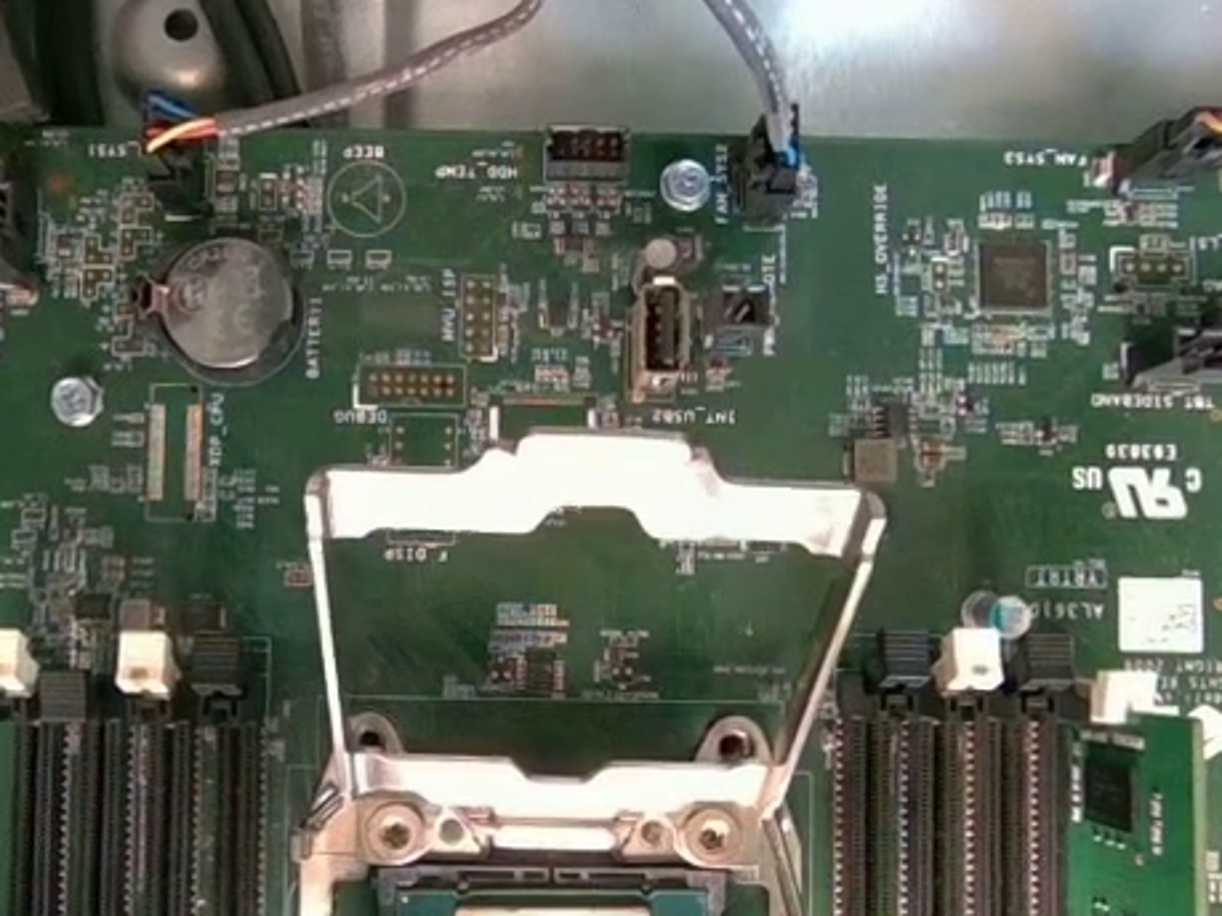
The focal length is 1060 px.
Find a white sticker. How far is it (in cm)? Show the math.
Pixel: (1159, 605)
Endpoints: (1119, 616), (1202, 616)
Apparent span = 1202 - 1119 = 83 px
Actual span: about 1.3 cm
Distance from the camera = focal length * actual span / apparent span = 1060 * 1.3 / 83 = 16.6 cm
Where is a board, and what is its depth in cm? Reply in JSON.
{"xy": [927, 339], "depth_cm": 16.5}
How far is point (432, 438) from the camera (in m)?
0.164
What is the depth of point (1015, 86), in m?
0.182
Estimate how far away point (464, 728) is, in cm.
16.1
